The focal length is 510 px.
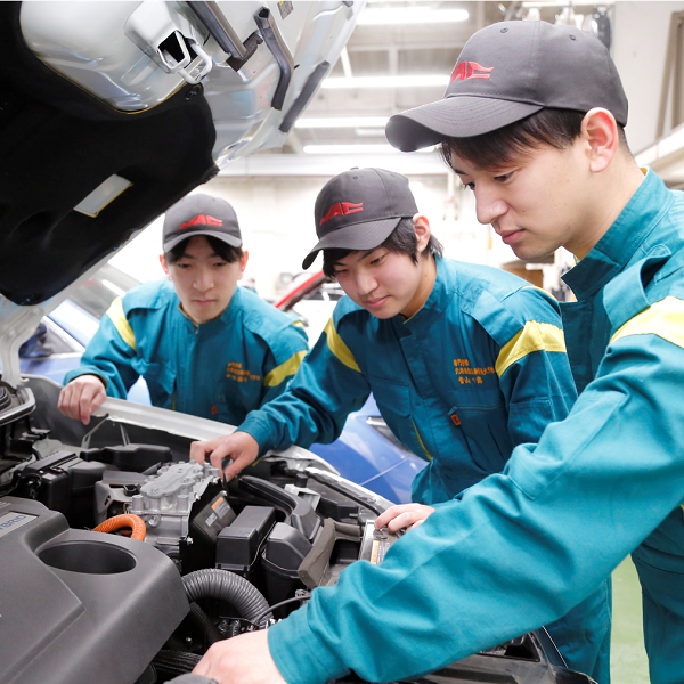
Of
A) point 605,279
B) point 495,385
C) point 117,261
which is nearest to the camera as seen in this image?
point 605,279

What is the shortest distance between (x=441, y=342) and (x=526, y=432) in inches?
13.1

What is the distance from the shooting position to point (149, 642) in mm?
687

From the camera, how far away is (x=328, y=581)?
998 millimetres

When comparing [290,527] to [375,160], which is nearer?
[290,527]

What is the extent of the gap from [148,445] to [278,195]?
11001 mm

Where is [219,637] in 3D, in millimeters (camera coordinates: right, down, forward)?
(-214, 517, 894)

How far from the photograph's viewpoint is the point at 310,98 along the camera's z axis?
125 cm

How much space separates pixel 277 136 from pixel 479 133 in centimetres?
78

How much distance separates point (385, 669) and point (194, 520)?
21.6 inches

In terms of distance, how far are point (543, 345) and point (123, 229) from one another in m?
1.11

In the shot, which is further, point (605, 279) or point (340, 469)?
point (340, 469)

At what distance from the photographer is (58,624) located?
63 centimetres

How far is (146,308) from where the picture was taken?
6.87 ft

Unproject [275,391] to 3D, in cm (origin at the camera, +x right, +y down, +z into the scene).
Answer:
(-26, 19, 198)

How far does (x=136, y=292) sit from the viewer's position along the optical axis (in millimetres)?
2166

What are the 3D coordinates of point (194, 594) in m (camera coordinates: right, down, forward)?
(-0.26, 0.44, 0.90)

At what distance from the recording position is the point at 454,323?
1.42 metres

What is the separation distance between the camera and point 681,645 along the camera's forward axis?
80cm

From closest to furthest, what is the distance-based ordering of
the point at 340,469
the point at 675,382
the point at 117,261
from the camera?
1. the point at 675,382
2. the point at 340,469
3. the point at 117,261

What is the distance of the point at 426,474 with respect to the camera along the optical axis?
165 cm

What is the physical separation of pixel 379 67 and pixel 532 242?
760 centimetres
